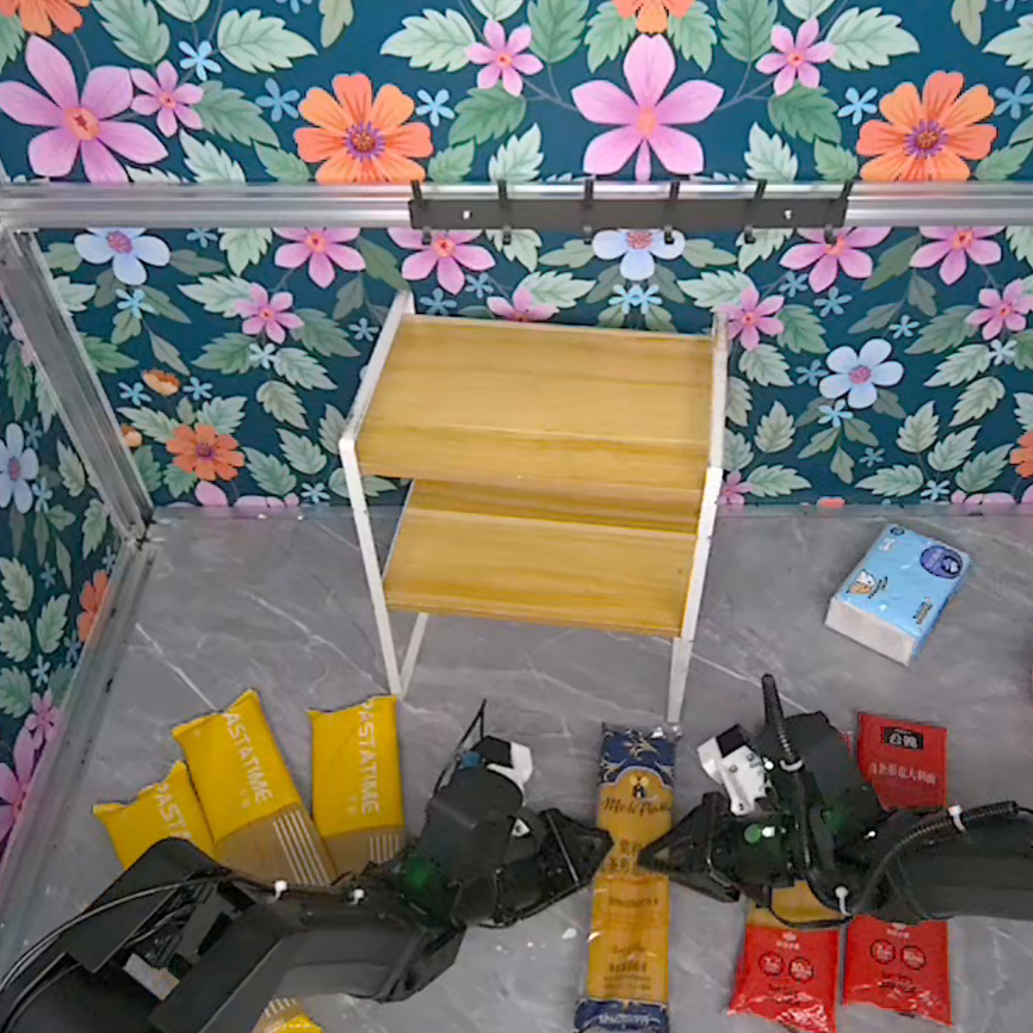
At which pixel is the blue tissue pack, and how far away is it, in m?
(903, 587), 1.088 m
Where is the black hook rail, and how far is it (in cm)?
(502, 212), 93.4 cm
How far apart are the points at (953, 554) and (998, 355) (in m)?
0.218
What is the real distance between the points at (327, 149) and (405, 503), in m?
0.328
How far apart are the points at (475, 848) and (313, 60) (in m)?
0.658
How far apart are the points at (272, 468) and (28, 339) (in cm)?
28.5
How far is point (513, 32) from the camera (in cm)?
84.4
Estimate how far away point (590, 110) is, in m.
0.891
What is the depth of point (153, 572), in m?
1.202
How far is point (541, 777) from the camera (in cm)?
101.1
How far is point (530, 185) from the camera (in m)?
0.951
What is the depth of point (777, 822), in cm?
81.9
